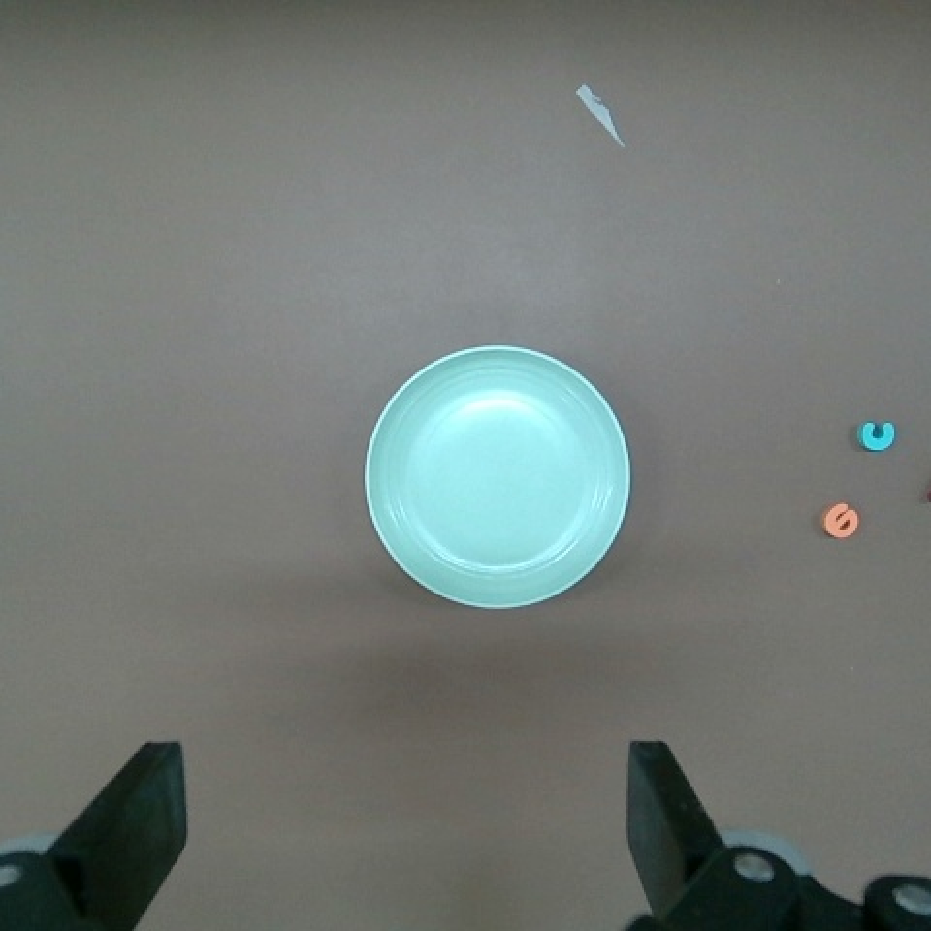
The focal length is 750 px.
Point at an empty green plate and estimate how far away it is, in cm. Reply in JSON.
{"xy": [499, 476], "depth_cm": 57.8}
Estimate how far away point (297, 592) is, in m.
0.597
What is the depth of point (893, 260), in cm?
56.5
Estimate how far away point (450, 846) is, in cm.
61.5
